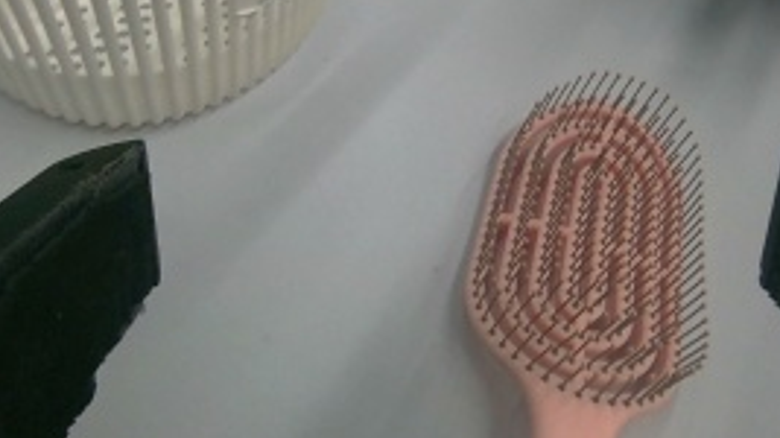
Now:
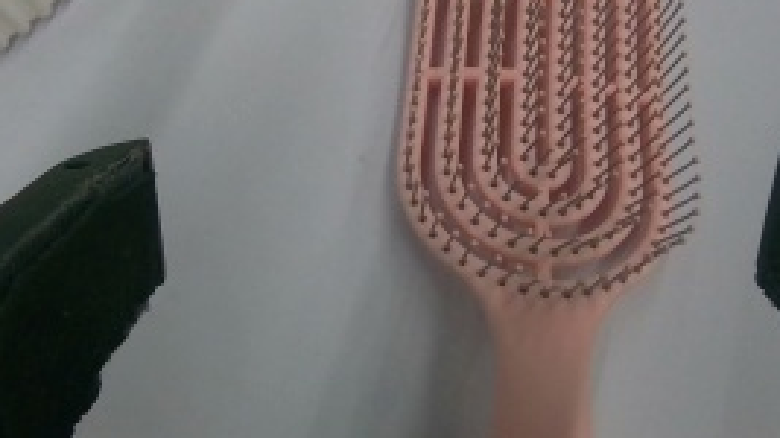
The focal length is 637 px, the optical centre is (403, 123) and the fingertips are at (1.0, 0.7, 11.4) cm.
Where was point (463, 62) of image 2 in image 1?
[529, 214]
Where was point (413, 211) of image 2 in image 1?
[476, 313]
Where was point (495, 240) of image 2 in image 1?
[540, 347]
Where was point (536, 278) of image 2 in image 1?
[571, 381]
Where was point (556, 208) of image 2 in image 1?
[590, 335]
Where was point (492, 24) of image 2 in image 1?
[555, 192]
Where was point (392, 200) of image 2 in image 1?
[457, 304]
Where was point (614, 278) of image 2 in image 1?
[633, 398]
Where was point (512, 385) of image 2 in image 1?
out of view
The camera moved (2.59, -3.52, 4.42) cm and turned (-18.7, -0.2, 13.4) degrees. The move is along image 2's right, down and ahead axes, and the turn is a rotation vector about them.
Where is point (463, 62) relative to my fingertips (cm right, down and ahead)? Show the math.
Match in image 1: (529, 214)
Lens distortion: small
With the camera's turn undone = (529, 214) rotated by (18.7, 0.2, -13.4) degrees = (526, -27)
Shift in y = -27 − 62 = -89 px
Pixels from centre = -27 − 123 = -150 px
Depth = (focal length × move down − pixels from centre × move ahead) ÷ shift = (637 × (-3.52) − (-150) × 4.42) ÷ (-89) = (-2242.24 − (-663)) ÷ (-89) = -1579.24 ÷ (-89) = 17.7 cm
Right of the camera = (x − centre x) × depth ÷ focal length = (463 − 403) × 17.7 ÷ 637 = 1.7 cm
Down from the camera = (y − centre y) × depth ÷ focal length = (62 − 123) × 17.7 ÷ 637 = -1.7 cm
Offset = (right, down, depth) − fingertips = (1.7, -1.7, 17.7) − (1.0, 0.7, 11.4) = (0.7, -2.4, 6.3) cm
Between the fingers? no
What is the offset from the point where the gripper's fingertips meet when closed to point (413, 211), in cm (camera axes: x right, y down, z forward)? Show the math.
Match in image 1: (476, 313)
Lens distortion: small
With the camera's turn undone = (476, 313) rotated by (18.7, 0.2, -13.4) degrees = (492, 80)
Shift in y = 80 − 211 = -131 px
Pixels from centre = 80 − 123 = -43 px
Depth = (focal length × move down − pixels from centre × move ahead) ÷ shift = (637 × (-3.52) − (-43) × 4.42) ÷ (-131) = (-2242.24 − (-190.06)) ÷ (-131) = -2052.18 ÷ (-131) = 15.7 cm
Right of the camera = (x − centre x) × depth ÷ focal length = (413 − 403) × 15.7 ÷ 637 = 0.2 cm
Down from the camera = (y − centre y) × depth ÷ focal length = (211 − 123) × 15.7 ÷ 637 = 2.2 cm
Offset = (right, down, depth) − fingertips = (0.2, 2.2, 15.7) − (1.0, 0.7, 11.4) = (-0.8, 1.5, 4.3) cm
Between the fingers? no
